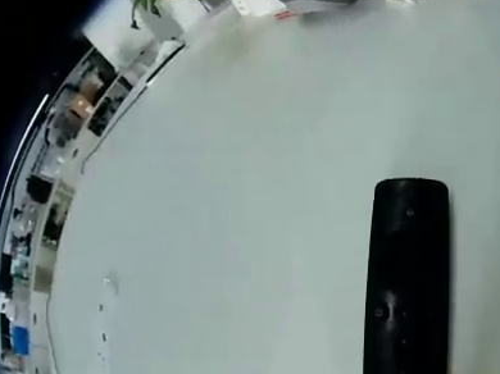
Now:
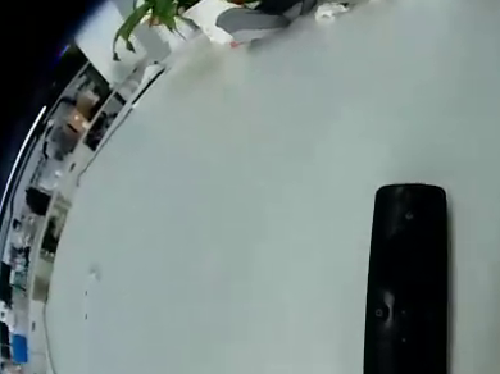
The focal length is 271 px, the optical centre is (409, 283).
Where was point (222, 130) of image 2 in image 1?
[305, 115]
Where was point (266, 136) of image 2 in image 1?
[386, 136]
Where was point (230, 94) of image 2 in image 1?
[301, 71]
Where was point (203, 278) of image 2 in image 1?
[321, 325]
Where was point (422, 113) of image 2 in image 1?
out of view
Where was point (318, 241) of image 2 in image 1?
[499, 291]
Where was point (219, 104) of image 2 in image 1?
[288, 82]
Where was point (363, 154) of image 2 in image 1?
out of view
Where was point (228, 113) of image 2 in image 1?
[308, 95]
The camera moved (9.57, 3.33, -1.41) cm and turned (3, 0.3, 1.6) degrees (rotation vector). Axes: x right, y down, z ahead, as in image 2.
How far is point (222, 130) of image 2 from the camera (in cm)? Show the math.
Match in image 1: (305, 115)
Lens distortion: too large to triangulate
Estimated depth ≈ 17.7 cm
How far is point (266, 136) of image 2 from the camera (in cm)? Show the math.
Match in image 1: (386, 136)
Lens distortion: too large to triangulate
Estimated depth ≈ 16.8 cm
